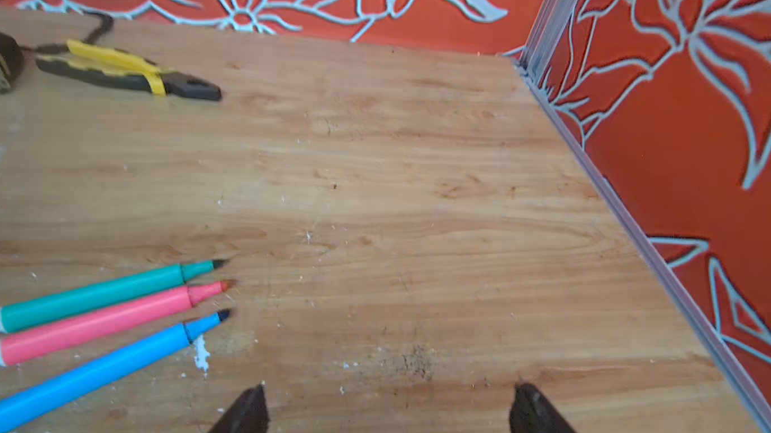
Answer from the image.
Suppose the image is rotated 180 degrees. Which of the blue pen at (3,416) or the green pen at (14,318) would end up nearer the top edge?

the blue pen

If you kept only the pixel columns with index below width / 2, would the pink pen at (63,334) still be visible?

yes

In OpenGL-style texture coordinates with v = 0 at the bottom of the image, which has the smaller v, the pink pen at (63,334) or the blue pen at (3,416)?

the blue pen

